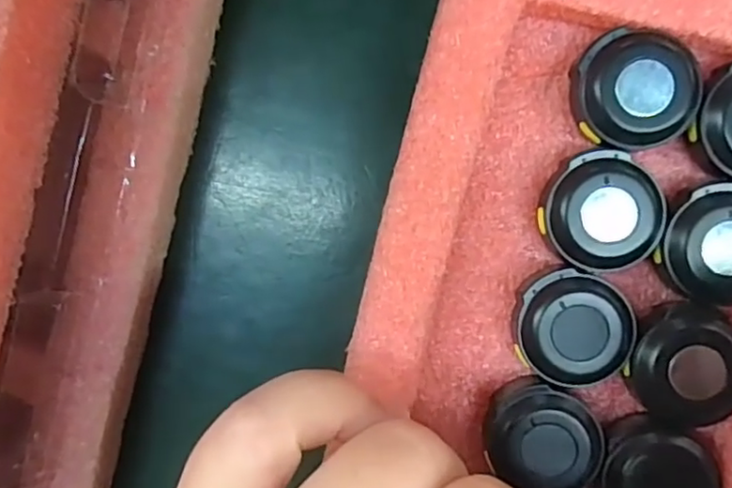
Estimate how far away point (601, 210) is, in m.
0.157
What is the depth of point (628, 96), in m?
0.154
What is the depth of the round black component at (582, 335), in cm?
16.6
